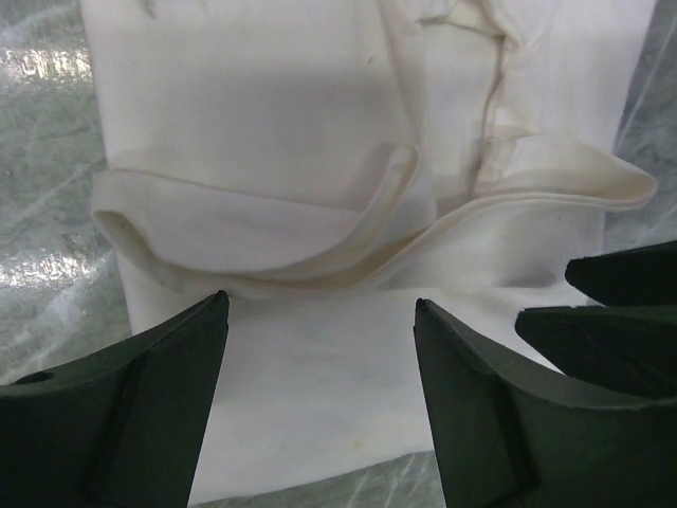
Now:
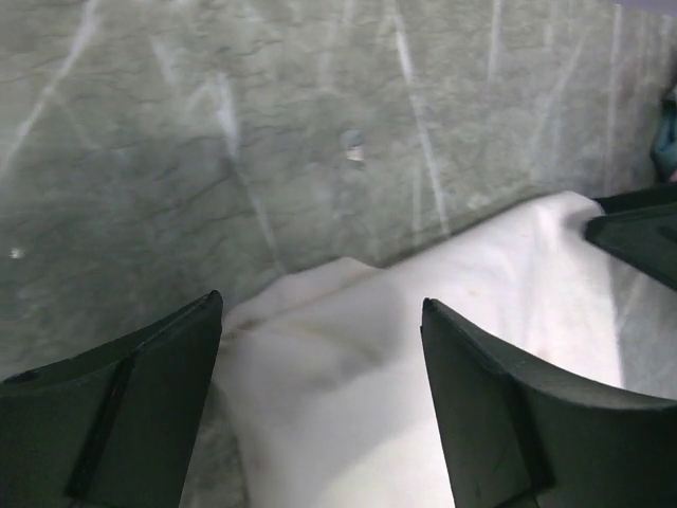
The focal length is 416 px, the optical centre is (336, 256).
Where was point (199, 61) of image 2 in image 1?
out of view
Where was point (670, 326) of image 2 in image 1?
out of view
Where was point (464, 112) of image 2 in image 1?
out of view
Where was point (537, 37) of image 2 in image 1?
out of view
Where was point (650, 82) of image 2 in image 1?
out of view
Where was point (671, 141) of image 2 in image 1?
out of view
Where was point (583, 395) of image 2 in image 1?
on the gripper
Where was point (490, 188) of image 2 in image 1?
out of view
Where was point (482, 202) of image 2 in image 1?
out of view
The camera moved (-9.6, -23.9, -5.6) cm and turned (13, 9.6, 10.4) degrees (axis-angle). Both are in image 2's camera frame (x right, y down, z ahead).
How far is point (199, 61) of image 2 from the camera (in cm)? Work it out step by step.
In image 1: out of view, so can't triangulate
Estimated depth ≈ 15.1 cm
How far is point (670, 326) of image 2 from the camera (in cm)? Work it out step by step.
In image 1: out of view, so can't triangulate
Estimated depth ≈ 39.9 cm
